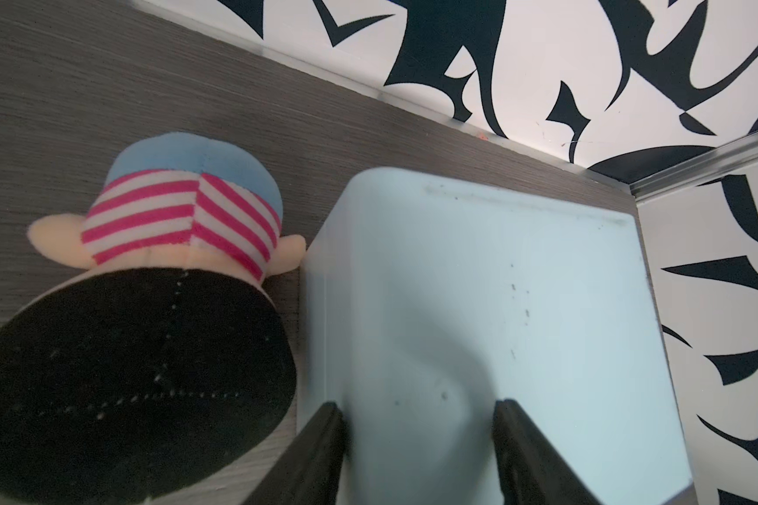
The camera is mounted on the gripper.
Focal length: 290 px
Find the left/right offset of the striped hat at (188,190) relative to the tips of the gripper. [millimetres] 114 mm left
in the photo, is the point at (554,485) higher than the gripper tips No
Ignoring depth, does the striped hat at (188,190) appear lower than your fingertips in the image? No
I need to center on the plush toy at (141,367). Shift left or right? Left
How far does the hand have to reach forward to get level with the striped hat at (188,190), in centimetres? 8.4 cm
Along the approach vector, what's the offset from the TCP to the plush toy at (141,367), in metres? 0.016 m
